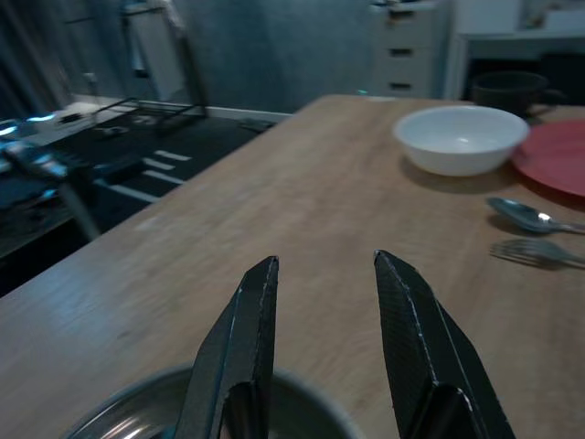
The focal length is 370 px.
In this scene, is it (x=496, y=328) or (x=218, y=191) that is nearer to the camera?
(x=496, y=328)

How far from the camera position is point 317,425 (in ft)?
0.656

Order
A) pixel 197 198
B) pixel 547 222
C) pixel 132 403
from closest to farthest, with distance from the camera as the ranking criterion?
pixel 132 403 → pixel 547 222 → pixel 197 198

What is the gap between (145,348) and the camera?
0.301m

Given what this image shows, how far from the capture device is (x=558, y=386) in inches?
8.82

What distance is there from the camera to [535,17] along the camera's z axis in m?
1.371

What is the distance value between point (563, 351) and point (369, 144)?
38.1cm

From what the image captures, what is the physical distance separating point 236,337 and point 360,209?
35.6 cm

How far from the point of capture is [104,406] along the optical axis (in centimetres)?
23.8

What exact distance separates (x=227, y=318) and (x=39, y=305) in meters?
0.385

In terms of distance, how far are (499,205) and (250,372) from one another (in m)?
0.362

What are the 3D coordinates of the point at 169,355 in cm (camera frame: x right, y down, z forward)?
(-9.9, 10.6, 28.9)

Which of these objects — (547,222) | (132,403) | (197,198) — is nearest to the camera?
(132,403)

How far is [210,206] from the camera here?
19.01 inches

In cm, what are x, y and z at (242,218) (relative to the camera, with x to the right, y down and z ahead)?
(-6.4, -0.1, 44.3)

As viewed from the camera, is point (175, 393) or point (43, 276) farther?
point (43, 276)

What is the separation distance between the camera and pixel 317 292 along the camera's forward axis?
0.321m

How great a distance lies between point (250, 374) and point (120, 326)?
31.1cm

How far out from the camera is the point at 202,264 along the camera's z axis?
0.382 metres

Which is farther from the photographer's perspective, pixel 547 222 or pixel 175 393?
pixel 547 222

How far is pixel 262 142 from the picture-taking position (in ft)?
2.130

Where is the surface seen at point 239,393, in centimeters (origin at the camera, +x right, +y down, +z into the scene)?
(-1.0, 3.0, 6.5)

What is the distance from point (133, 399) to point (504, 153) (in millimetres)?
410
